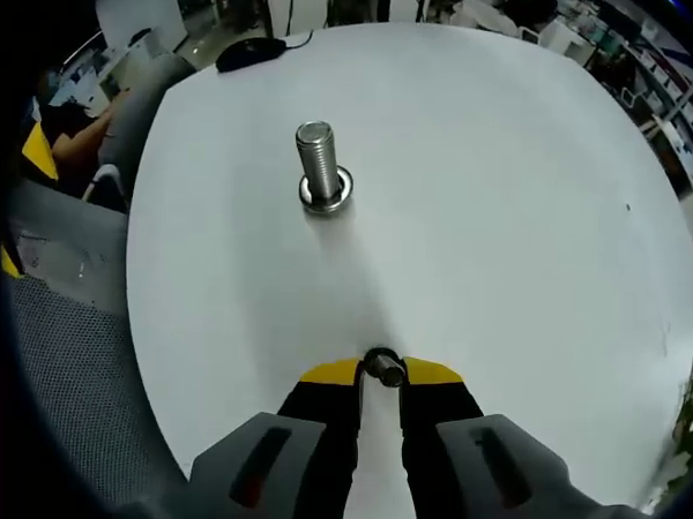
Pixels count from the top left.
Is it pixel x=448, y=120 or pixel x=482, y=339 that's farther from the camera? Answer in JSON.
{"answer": "pixel x=448, y=120"}

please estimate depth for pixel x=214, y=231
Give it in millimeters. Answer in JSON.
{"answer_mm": 166}

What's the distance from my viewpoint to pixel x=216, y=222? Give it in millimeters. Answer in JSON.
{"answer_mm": 168}

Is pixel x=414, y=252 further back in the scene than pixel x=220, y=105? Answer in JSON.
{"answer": false}

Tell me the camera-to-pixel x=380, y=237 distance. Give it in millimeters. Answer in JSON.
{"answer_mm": 157}

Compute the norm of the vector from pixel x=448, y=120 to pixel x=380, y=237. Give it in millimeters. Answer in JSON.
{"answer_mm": 141}

